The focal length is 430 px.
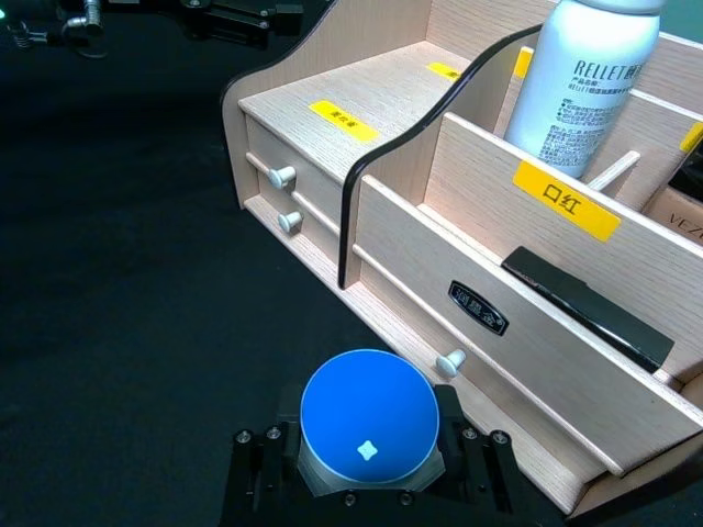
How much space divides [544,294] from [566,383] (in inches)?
1.78

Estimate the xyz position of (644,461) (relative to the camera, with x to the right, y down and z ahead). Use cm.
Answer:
(10.6, 7.1, 15.4)

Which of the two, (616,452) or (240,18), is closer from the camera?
(616,452)

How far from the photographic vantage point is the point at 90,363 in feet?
0.76

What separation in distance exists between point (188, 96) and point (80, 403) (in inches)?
12.72

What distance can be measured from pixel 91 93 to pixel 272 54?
0.665ft

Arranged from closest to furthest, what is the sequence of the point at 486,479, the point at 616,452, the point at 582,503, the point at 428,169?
the point at 486,479, the point at 616,452, the point at 582,503, the point at 428,169

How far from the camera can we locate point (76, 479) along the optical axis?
7.67 inches

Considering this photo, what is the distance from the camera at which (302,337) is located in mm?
249

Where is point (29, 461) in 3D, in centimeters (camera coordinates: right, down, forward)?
(-14.8, 9.2, 19.9)

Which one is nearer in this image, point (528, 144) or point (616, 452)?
point (616, 452)

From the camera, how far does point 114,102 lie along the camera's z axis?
417 mm

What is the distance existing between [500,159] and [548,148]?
2.2cm

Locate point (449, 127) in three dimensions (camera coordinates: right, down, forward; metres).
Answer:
(0.052, -0.070, 0.223)

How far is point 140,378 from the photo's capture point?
228mm

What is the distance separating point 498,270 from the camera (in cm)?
16.9

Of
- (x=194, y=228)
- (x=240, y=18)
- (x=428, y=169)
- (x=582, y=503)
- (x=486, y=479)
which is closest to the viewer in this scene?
(x=486, y=479)

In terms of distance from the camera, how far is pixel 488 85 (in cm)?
23.6

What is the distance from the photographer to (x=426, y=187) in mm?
256

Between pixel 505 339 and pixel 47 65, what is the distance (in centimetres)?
53.7

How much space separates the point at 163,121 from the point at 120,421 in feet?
0.94

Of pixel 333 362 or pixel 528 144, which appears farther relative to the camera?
pixel 528 144

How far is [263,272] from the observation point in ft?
0.92
